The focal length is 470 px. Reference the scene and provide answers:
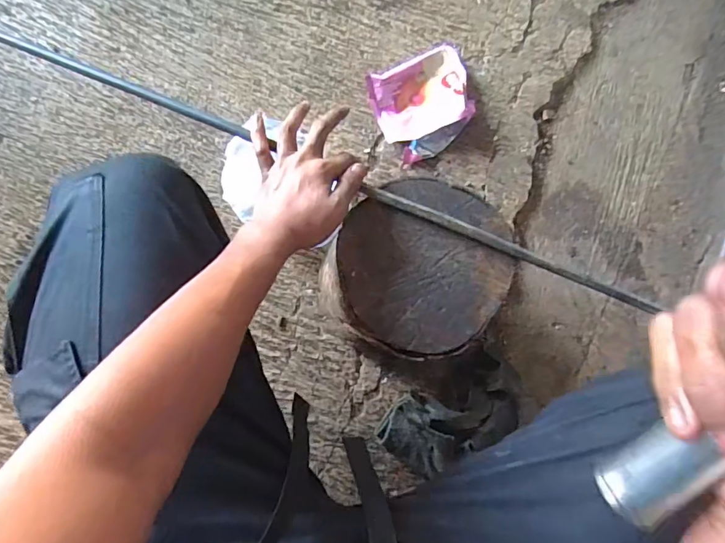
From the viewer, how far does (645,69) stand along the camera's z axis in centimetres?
80.7

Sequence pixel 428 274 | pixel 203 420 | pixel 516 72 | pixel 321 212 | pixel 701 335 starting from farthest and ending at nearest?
1. pixel 516 72
2. pixel 428 274
3. pixel 321 212
4. pixel 203 420
5. pixel 701 335

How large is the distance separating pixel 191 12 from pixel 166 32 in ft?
0.160

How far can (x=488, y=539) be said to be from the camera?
15.97 inches

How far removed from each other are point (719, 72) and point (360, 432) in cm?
87.4

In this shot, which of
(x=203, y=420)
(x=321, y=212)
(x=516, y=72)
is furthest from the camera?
(x=516, y=72)

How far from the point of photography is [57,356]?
1.124 feet

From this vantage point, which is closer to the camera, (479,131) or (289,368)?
(289,368)

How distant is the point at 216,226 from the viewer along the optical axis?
0.450 metres

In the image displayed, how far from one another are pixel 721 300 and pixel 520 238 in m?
0.608

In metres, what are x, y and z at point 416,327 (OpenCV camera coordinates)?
(0.056, 0.059, 0.488)

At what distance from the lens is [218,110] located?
2.276ft

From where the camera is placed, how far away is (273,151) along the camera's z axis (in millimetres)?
487

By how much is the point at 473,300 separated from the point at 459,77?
1.307 ft

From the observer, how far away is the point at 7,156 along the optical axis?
65.6 cm

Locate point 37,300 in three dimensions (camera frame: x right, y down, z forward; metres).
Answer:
(-0.256, 0.023, 0.368)

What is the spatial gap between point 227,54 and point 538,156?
50.8 cm

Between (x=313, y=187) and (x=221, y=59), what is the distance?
38.5cm

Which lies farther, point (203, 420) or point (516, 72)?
point (516, 72)

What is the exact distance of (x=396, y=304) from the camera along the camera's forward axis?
48.8 cm

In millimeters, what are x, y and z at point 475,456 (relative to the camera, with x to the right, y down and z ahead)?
(112, 184, 466)

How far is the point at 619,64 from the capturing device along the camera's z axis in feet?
2.627

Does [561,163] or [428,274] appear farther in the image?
[561,163]
